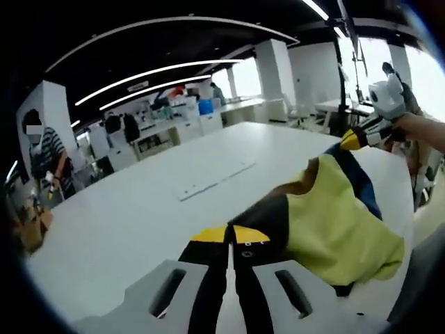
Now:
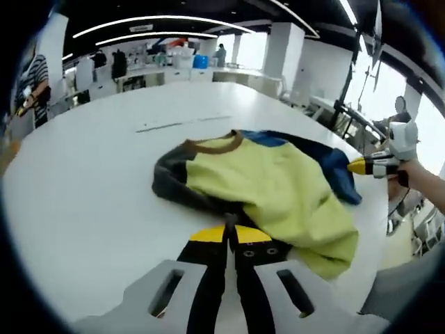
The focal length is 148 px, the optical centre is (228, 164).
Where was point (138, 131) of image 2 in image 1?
[181, 200]
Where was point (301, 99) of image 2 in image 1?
[308, 110]
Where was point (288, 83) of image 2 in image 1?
[291, 98]
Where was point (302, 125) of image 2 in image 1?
[317, 145]
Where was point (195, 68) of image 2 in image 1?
[203, 115]
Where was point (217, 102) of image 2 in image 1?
[238, 151]
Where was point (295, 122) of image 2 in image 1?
[310, 145]
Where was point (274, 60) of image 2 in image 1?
[270, 82]
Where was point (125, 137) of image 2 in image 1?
[170, 207]
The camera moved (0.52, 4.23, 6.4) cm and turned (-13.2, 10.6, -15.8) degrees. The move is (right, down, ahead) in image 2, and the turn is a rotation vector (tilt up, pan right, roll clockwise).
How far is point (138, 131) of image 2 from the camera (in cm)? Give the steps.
Match in image 1: (181, 200)
Lens distortion: too large to triangulate
Depth ≈ 31.8 cm
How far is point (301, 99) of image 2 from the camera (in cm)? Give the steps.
Match in image 1: (308, 110)
Lens distortion: too large to triangulate
Depth ≈ 298.4 cm
